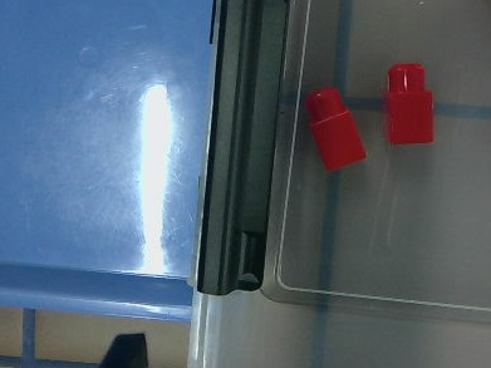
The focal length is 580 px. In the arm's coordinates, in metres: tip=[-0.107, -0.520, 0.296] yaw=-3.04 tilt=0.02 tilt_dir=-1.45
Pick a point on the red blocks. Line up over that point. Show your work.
Red blocks: pixel (334, 129)
Going straight down, the gripper lands at: (296, 171)
Offset right in the picture ≈ 0.027 m
Offset up in the picture ≈ 0.035 m
Picture right, in the arm's axes = (cos(yaw), sin(yaw)) = (cos(-3.04), sin(-3.04)) = (-0.995, -0.101)
Picture up, in the arm's axes = (-sin(yaw), cos(yaw)) = (0.101, -0.995)
Move = offset right · picture right + offset up · picture up = 0.027 · (-0.995, -0.101) + 0.035 · (0.101, -0.995) = (-0.023, -0.038) m
Target = tip + move = (-0.107, -0.520) + (-0.023, -0.038) = (-0.130, -0.558) m
Length of the move = √((-0.023)² + (-0.038)²) = 0.044 m
Lined up before the move (within 0.02 m)? 0.044 ≥ 0.02, so no
